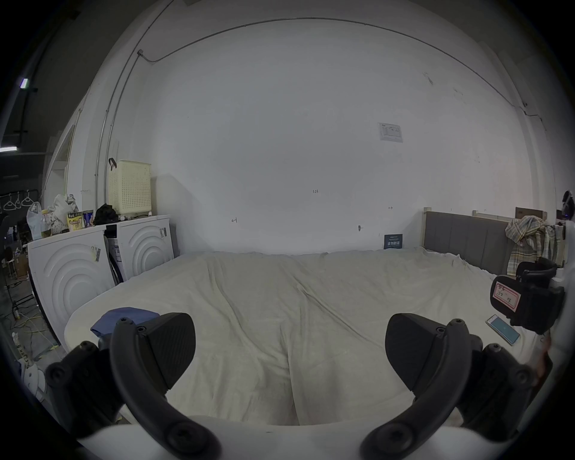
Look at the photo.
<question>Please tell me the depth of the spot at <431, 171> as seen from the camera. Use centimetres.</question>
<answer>109.4 cm</answer>
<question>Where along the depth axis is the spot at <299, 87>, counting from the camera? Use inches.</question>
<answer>43.3 in</answer>
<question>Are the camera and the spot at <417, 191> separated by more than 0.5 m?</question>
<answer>Yes</answer>
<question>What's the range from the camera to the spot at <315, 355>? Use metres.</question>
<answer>0.348 m</answer>
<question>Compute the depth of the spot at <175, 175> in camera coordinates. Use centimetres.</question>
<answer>131.0 cm</answer>
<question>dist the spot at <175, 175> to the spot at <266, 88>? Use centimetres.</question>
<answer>112.2 cm</answer>
